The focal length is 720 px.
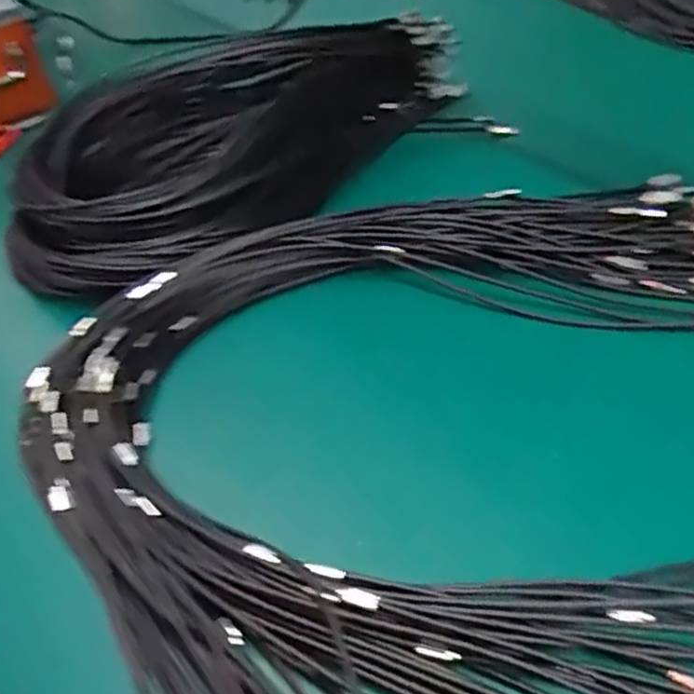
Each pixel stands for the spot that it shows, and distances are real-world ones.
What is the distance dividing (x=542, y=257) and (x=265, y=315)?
0.696 ft

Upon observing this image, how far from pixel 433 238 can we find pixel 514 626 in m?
0.299

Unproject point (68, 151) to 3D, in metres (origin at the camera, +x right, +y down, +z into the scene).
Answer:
(-0.239, -0.168, 0.618)

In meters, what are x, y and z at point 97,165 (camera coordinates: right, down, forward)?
(-0.221, -0.161, 0.637)

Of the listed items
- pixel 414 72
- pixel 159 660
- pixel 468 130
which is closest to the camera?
pixel 159 660

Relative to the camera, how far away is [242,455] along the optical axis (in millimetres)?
501

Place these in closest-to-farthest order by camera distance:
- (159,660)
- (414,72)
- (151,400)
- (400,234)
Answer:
(159,660) < (151,400) < (400,234) < (414,72)

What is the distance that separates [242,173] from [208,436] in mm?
237

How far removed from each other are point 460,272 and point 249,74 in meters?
0.316

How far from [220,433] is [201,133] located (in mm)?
345

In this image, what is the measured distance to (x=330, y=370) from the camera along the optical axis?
0.525 meters

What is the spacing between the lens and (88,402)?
46.0cm

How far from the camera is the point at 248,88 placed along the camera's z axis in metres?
0.710

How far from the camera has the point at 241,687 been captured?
1.068ft

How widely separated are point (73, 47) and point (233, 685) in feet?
2.517

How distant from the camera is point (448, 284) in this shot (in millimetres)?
543

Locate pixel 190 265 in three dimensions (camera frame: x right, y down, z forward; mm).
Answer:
(-119, -62, 548)

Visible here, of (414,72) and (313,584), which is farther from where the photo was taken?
(414,72)

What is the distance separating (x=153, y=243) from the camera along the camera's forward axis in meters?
0.570

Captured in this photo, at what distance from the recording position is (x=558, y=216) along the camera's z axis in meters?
0.549

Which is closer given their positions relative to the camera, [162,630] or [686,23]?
[162,630]

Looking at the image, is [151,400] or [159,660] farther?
[151,400]

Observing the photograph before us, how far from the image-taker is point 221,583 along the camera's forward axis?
0.359 m
